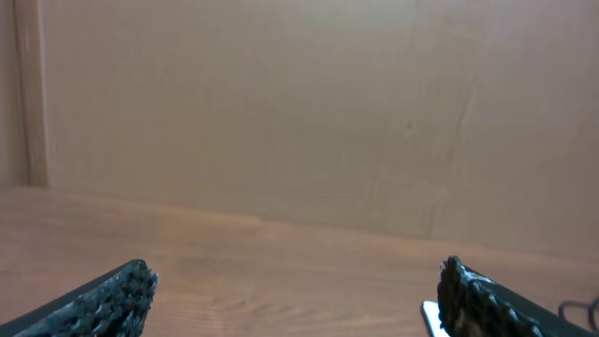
Query: Could you work out the full three-part move from my fingertips to the phone? Round it. Answer in a sentence.
Result: To bring the fingertips to the phone, the gripper must move 0.19 m right, 0.30 m down and 0.23 m forward.
